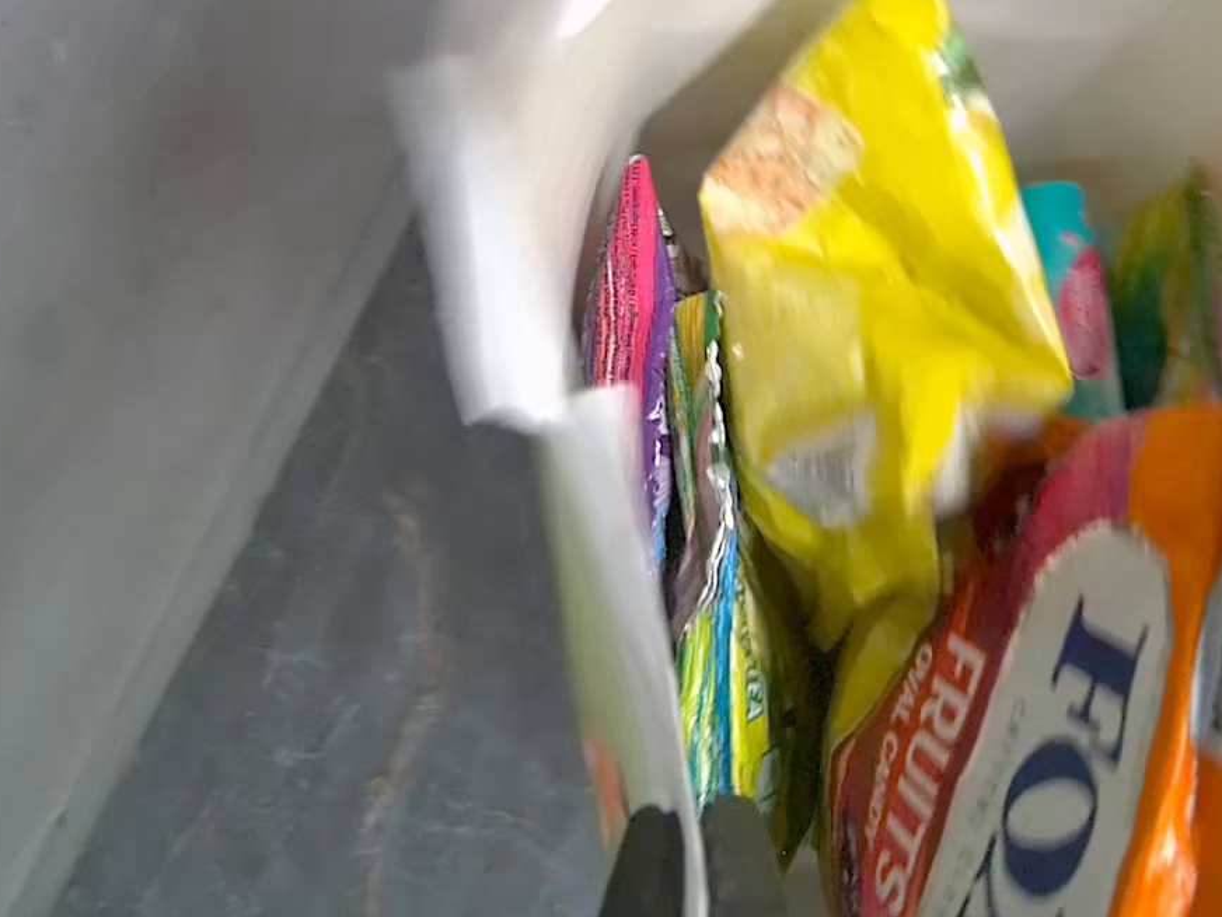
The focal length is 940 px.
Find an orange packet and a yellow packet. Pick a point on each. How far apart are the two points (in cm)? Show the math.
Orange packet: at (1093, 792), depth ≈ 11.8 cm
Yellow packet: at (869, 237), depth ≈ 15.8 cm
Offset in the image plane ≈ 7.2 cm
Depth offset = 15.8 − 11.8 = 4.0 cm
Distance = √(offset in the image plane² + depth offset²) = √(7.2² + 4.0²) = 8.2 cm
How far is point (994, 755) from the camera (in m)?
0.133
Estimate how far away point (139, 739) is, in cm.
41.8
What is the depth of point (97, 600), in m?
0.399
